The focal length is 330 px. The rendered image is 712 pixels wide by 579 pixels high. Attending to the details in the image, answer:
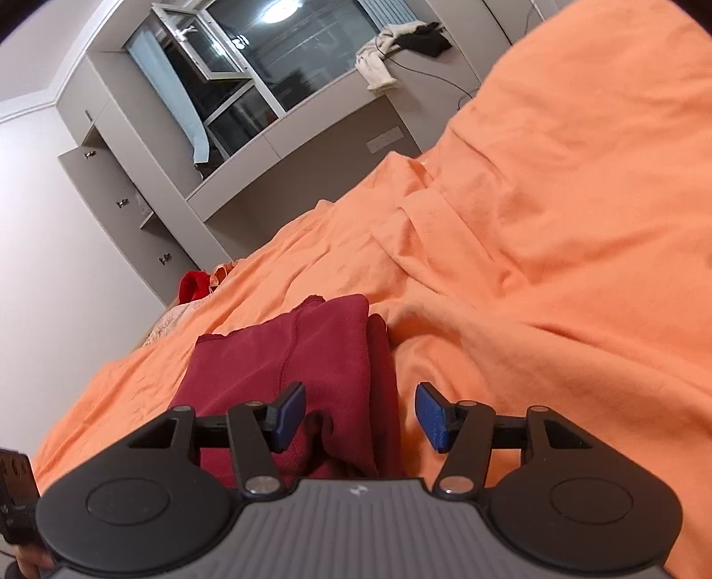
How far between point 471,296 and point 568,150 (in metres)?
0.155

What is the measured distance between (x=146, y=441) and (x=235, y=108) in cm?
263.5

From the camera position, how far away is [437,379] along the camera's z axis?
0.167m

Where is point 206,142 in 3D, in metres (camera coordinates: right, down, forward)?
(-0.992, -1.085, 1.775)

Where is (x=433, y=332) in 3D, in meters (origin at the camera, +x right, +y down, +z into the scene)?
(0.045, 0.013, 0.202)

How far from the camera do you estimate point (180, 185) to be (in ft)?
5.732

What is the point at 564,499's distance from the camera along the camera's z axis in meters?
0.045

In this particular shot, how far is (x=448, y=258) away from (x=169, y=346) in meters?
0.618

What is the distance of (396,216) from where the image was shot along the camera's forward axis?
0.321m

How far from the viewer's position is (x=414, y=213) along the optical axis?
29.3 centimetres

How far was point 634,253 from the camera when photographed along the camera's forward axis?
0.119m

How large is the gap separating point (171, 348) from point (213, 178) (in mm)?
1442

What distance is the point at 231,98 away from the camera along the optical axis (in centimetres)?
190.6

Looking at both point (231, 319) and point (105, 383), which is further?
point (105, 383)

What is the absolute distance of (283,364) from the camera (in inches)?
8.76

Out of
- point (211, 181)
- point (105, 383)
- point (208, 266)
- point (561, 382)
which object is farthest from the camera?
point (208, 266)

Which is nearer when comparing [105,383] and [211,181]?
[105,383]

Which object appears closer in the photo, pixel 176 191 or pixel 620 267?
pixel 620 267

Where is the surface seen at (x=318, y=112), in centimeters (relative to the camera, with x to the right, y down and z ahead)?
(-20.8, -98.9, 143.8)

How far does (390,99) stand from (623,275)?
5.245 ft

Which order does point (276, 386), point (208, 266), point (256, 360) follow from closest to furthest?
point (276, 386) < point (256, 360) < point (208, 266)

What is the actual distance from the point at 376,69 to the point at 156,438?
1.630 m

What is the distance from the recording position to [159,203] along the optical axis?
5.805 ft
